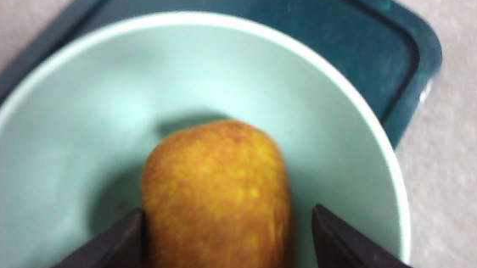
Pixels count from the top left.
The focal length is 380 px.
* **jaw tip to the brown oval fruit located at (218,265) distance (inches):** 0.7
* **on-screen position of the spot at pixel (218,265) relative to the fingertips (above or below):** below
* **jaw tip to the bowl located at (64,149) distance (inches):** 2.6
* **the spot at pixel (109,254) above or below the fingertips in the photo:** below
